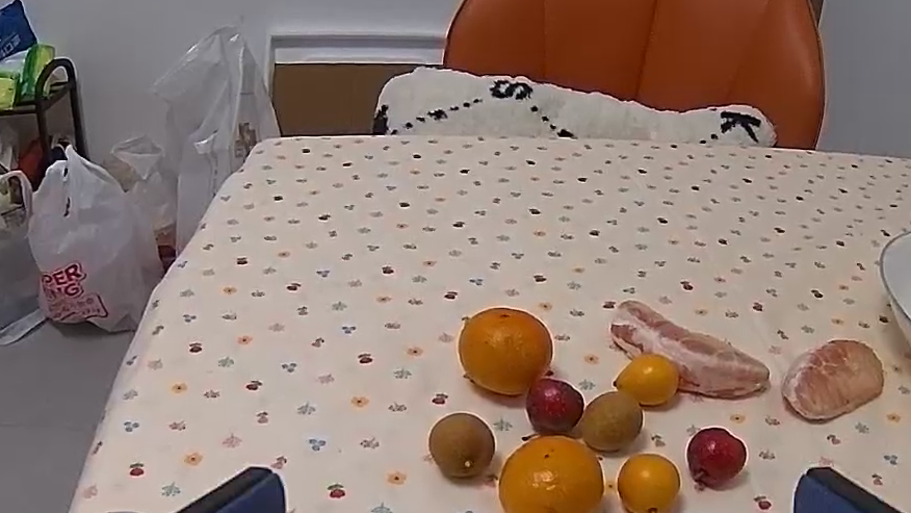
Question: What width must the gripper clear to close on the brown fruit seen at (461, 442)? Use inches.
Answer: 1.0 in

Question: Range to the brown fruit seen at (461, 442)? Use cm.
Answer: 30.1 cm

